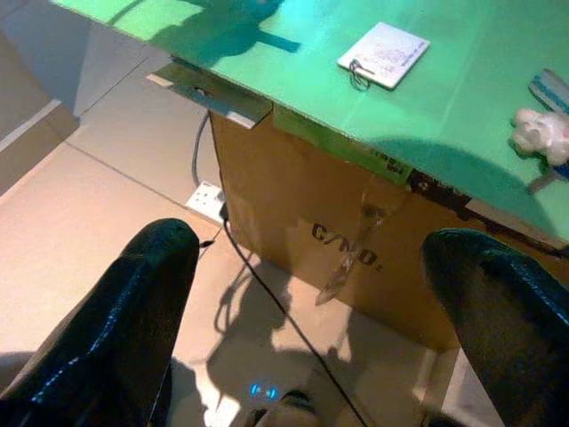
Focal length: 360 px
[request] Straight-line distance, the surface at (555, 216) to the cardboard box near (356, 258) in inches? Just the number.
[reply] 13.6
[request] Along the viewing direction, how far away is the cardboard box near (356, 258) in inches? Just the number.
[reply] 22.0
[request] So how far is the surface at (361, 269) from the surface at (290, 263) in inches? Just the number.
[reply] 7.6
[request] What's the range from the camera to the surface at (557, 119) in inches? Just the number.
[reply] 9.5
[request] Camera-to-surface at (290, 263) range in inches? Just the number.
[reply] 29.1
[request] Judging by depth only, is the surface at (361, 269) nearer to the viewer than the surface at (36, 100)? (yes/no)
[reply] yes
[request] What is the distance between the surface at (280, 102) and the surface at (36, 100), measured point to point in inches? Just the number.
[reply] 34.1
